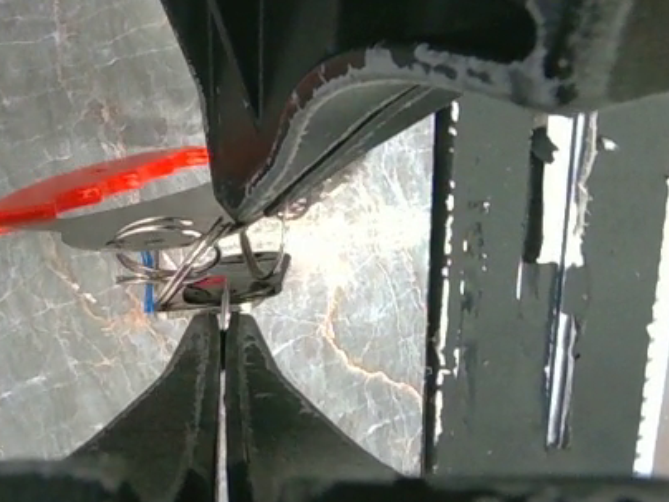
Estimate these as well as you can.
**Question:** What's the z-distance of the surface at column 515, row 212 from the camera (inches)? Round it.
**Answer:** Its depth is about 14 inches.

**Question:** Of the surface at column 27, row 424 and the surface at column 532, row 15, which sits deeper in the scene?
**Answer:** The surface at column 27, row 424 is farther.

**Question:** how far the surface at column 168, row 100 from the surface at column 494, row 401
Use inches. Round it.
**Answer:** Roughly 9 inches in a straight line.

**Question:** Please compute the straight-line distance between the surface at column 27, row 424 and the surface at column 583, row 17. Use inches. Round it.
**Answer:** Around 12 inches.

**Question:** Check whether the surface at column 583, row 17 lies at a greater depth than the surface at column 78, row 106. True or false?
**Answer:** false

